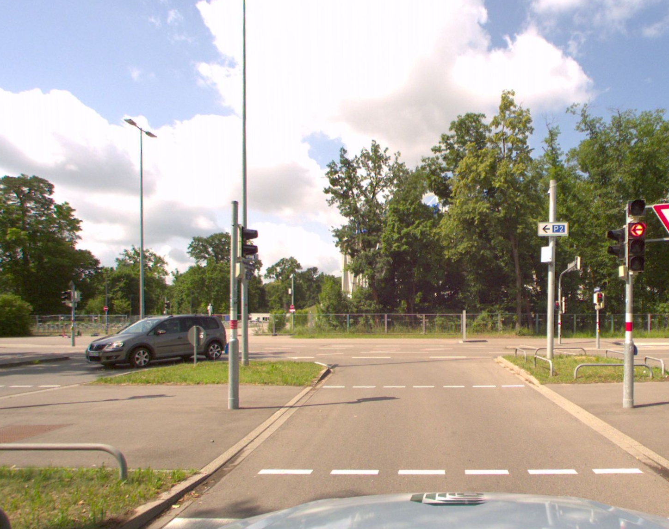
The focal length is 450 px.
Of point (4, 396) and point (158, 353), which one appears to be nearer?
point (4, 396)

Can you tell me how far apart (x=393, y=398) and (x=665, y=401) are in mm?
5001

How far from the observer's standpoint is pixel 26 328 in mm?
49667

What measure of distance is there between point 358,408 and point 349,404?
36cm

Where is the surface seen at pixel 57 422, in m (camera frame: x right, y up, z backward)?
(-3.90, -2.33, -7.47)

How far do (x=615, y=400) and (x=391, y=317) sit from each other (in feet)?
126

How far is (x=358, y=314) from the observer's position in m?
44.7

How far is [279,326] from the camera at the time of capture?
47.9m

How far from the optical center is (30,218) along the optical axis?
7915cm

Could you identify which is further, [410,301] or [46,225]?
[46,225]

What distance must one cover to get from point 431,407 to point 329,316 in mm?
36607

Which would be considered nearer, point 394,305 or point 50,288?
point 394,305

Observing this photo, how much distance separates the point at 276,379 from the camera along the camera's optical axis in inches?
439

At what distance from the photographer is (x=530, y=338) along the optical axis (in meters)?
34.8

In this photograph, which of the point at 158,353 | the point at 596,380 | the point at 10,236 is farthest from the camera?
the point at 10,236

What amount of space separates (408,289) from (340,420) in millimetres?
39273

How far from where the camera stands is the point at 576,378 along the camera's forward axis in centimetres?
959

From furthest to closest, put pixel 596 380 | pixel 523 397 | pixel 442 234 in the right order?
pixel 442 234 → pixel 596 380 → pixel 523 397

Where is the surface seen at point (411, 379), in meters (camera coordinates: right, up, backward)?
(1.99, -2.87, -11.11)

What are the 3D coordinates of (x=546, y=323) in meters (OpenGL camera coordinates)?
(22.44, -5.90, -43.69)

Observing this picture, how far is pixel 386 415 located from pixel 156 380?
696 cm

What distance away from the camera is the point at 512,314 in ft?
134

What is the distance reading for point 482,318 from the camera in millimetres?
40611
